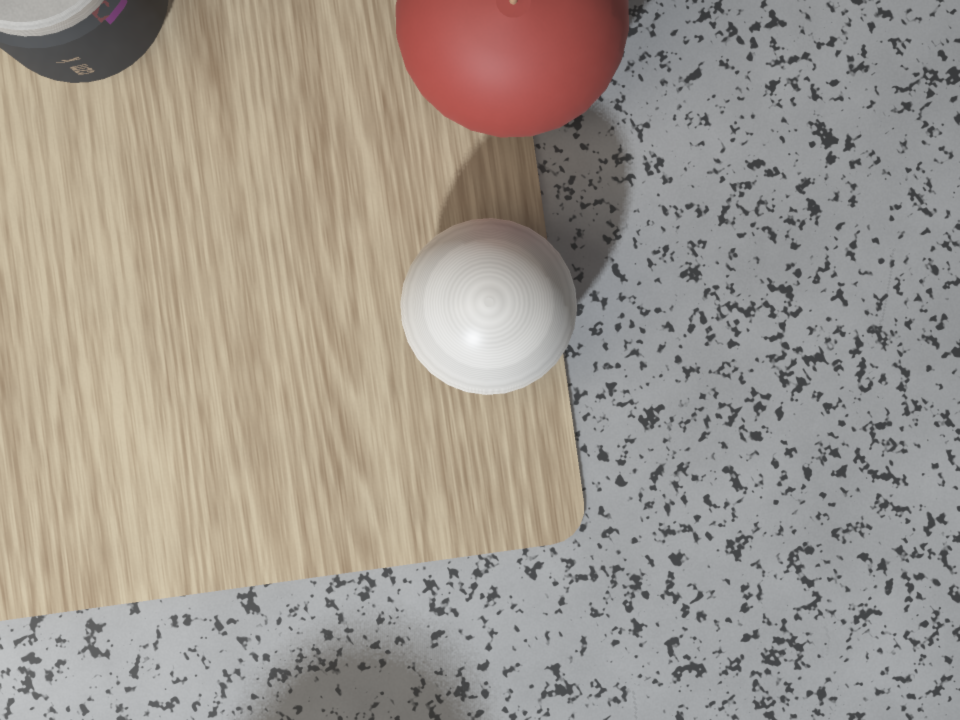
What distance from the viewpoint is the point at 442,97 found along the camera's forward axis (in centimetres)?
71.1

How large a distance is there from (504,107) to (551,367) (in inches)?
3.34

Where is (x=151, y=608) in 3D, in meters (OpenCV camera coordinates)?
(-0.110, 0.083, 0.758)

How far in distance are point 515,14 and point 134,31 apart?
125 millimetres

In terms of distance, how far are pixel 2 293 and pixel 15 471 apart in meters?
0.060

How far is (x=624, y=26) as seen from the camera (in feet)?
2.342

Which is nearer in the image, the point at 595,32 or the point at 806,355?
the point at 595,32

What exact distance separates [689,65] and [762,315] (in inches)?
3.44

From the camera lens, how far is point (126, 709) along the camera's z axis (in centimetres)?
75.7

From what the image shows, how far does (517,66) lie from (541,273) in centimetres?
6.5

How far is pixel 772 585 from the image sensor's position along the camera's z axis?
2.486 ft

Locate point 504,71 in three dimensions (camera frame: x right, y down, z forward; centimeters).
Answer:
(0.8, -8.9, 69.6)

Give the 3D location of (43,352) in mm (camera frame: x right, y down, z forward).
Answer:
(-146, -3, 758)

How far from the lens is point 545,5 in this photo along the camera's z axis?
692mm

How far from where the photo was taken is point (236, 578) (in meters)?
0.756

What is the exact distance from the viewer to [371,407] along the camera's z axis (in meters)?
0.757

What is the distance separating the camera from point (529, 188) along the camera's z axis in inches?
29.88

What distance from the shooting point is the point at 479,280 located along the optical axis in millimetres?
702

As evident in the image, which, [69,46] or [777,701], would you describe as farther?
[777,701]

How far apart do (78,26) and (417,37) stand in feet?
0.341
